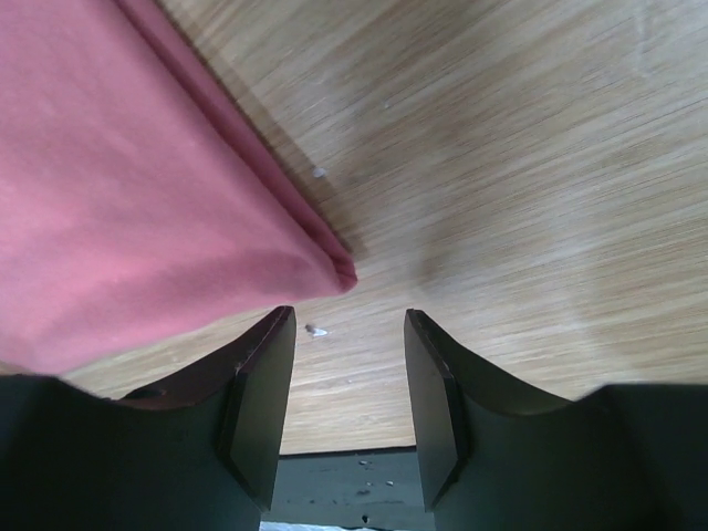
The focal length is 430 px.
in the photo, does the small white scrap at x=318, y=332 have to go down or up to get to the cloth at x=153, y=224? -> up
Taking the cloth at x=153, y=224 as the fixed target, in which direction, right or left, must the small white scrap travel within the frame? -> left
